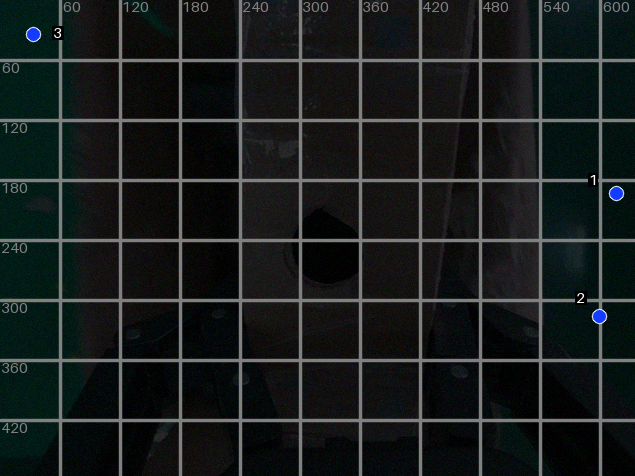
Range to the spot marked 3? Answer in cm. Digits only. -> 45.4
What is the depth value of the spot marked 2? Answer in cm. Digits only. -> 48.9
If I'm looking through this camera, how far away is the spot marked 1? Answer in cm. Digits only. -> 46.6
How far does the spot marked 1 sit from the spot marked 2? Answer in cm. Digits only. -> 14.1
